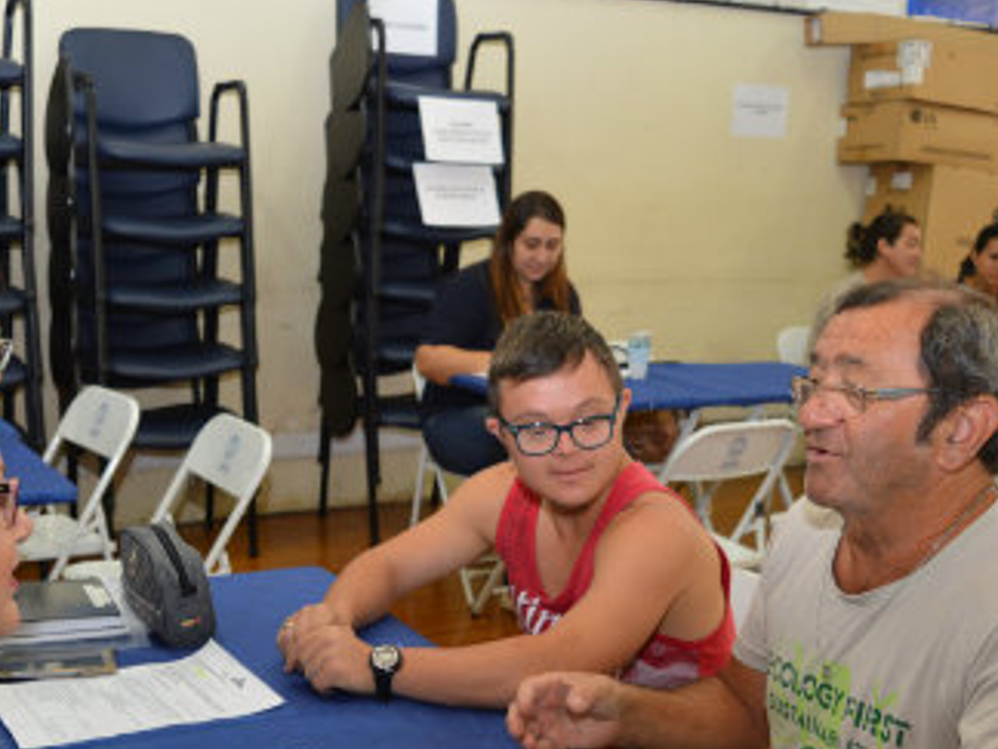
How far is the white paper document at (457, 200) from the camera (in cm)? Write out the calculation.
Edges: (416, 196), (498, 197)
Actual size ≈ 33.3 cm
Size in pixels = √((498 − 416)² + (197 − 196)²) = 82 px
Focal length ≈ 1290 px
Distance = focal length × actual size ÷ size in pixels = 1290 × 33.3 ÷ 82 = 523.9 cm
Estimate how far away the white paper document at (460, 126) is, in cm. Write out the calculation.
Edges: (420, 130), (502, 130)
Actual size ≈ 32.3 cm
Size in pixels = 502 − 420 = 82 px
Distance = focal length × actual size ÷ size in pixels = 1290 × 32.3 ÷ 82 = 508.1 cm
